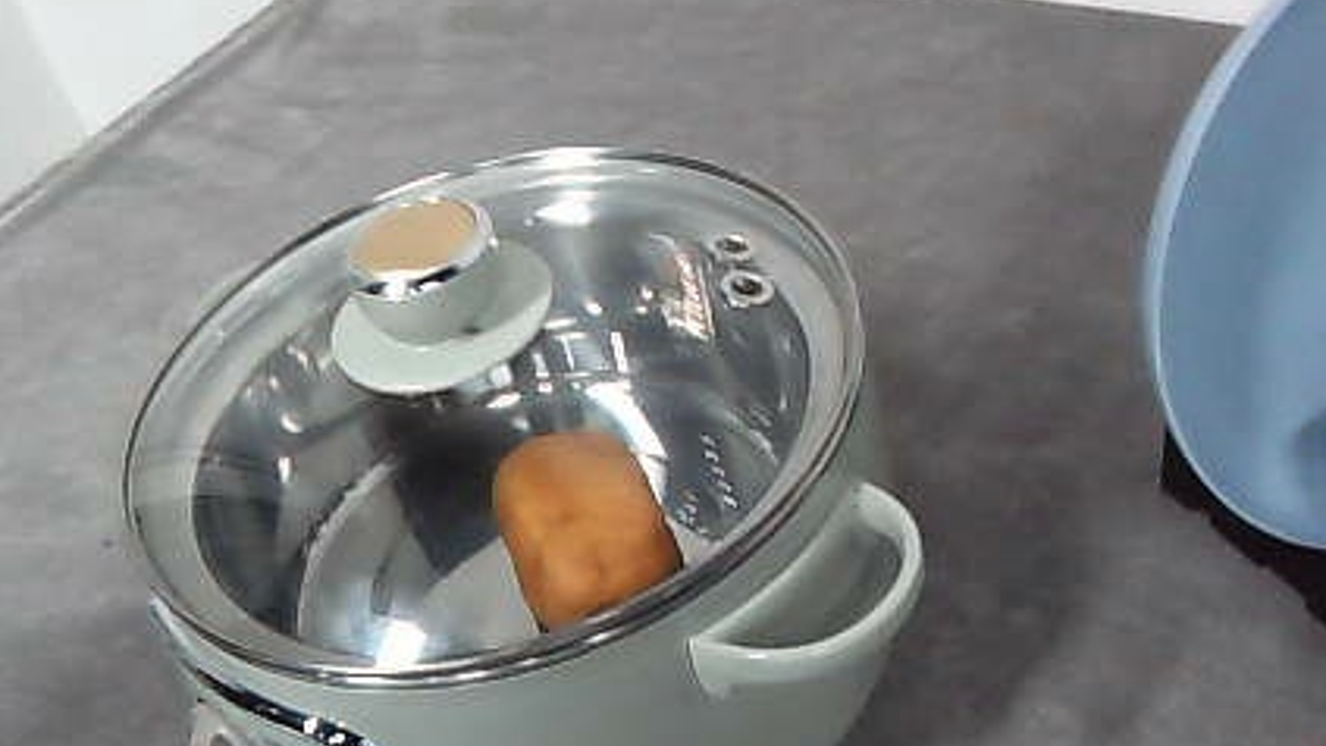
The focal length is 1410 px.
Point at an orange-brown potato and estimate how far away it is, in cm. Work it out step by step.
Location: (581, 525)
Opposite edges: (509, 552), (649, 488)
Size in pixels = √((649 − 509)² + (552 − 488)²) = 154 px
True size ≈ 5.0 cm
Depth = focal length × true size ÷ size in pixels = 1410 × 5.0 ÷ 154 = 45.8 cm
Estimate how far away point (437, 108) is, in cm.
84.7
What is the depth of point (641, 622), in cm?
36.9
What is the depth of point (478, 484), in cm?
55.0
